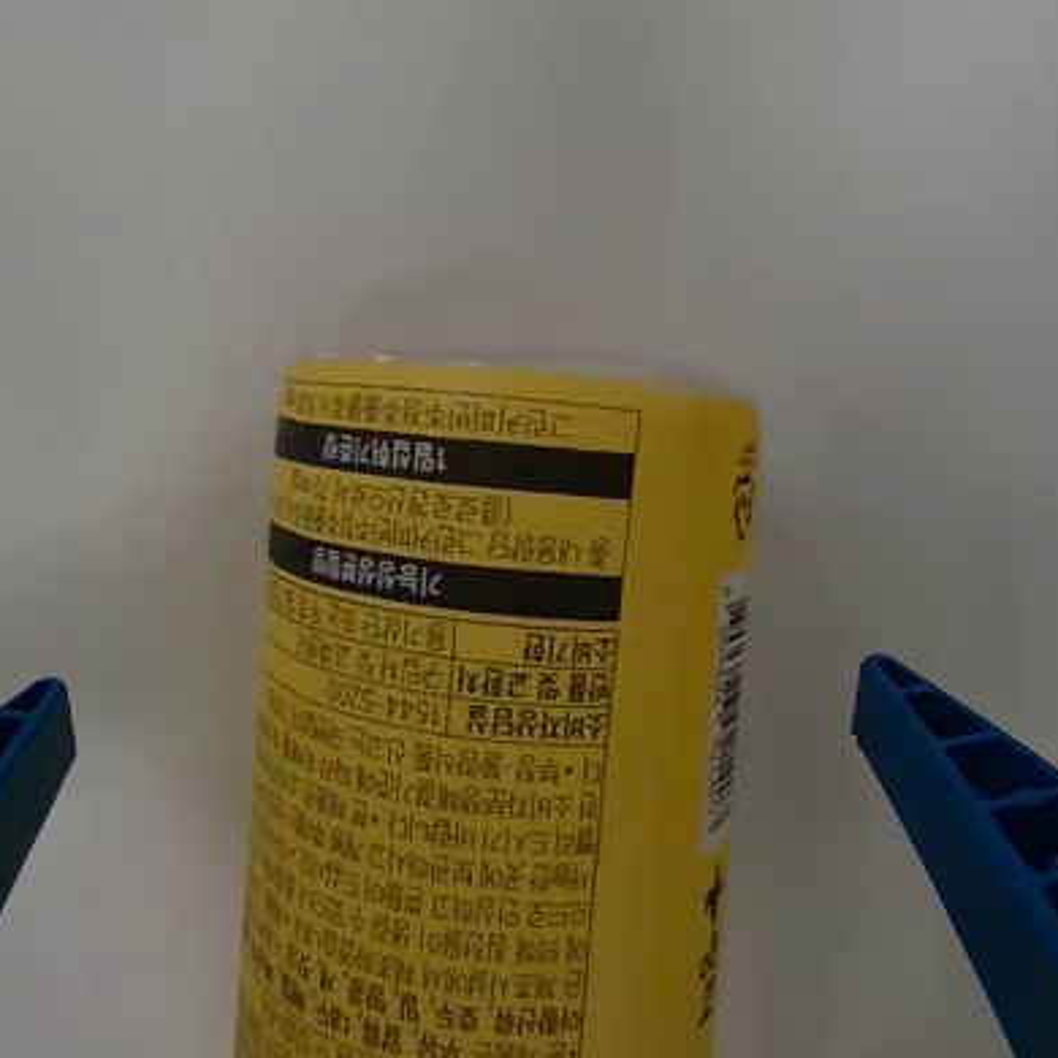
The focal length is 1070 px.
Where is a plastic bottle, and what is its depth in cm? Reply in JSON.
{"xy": [500, 823], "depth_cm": 11.3}
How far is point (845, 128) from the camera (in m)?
0.187
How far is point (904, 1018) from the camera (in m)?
0.189
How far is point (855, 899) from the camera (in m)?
0.188
